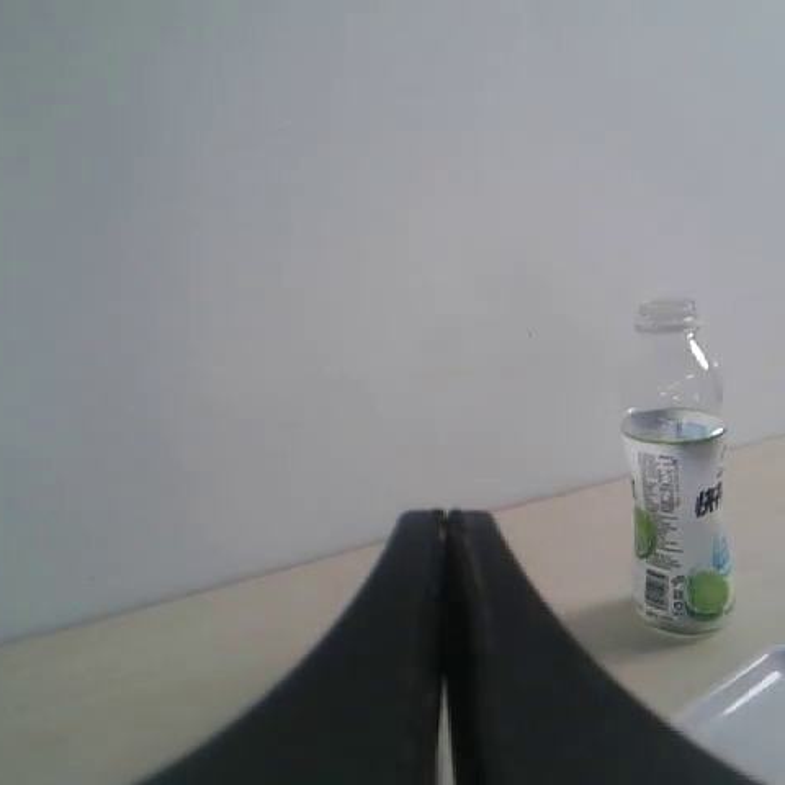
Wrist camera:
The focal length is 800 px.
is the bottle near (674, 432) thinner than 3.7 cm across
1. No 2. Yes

1

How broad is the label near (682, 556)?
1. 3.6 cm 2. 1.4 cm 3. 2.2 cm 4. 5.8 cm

4

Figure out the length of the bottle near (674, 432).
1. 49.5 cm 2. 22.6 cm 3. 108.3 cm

2

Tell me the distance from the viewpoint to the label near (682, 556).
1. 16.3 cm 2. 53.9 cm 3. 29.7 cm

2

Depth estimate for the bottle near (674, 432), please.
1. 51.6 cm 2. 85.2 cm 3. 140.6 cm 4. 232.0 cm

1

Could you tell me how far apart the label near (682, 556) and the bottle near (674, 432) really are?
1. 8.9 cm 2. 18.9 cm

1

